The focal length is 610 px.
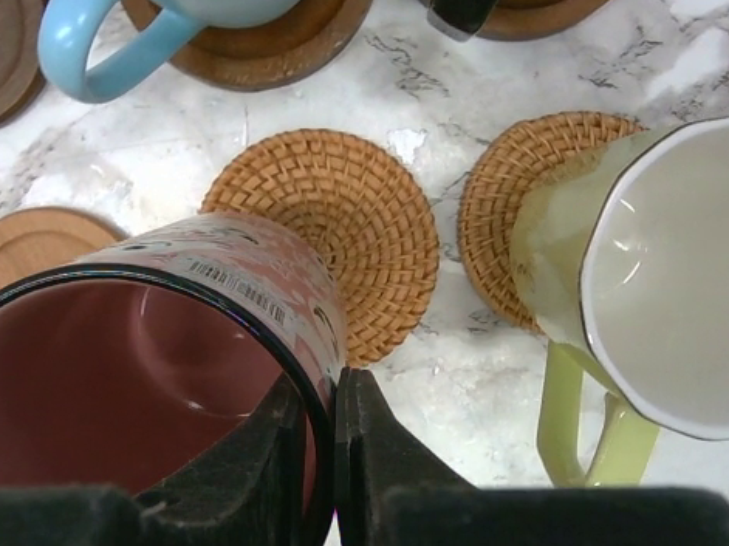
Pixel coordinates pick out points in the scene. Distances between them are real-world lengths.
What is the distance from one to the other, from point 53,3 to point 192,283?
9.5 centimetres

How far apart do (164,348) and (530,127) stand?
171 millimetres

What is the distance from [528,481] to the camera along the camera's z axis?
0.29m

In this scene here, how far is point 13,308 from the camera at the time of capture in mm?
119

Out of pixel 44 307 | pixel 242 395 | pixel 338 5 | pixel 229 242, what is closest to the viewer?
pixel 44 307

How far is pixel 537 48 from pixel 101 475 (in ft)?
0.75

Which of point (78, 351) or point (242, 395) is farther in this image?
point (242, 395)

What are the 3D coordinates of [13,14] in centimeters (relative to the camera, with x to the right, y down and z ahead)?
(-14.4, -10.6, 25.0)

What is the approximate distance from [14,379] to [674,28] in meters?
0.27

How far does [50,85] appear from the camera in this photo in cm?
26.1

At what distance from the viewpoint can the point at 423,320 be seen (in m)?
0.28

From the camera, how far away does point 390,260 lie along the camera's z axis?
26.5 centimetres

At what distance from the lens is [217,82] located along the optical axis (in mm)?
254

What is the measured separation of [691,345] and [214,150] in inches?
7.82

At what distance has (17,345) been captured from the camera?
0.444ft

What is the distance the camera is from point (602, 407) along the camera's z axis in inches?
11.07

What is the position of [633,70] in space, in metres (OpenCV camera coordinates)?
(0.113, -0.085, 0.262)

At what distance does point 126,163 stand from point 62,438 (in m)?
0.14

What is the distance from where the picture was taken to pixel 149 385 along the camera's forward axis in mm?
198

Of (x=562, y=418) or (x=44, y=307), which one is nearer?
(x=44, y=307)

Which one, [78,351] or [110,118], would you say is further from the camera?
[110,118]

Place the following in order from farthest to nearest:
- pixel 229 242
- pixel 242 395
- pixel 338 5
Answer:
pixel 338 5, pixel 242 395, pixel 229 242

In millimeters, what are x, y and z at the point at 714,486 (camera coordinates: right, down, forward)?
(167, 102, 287)
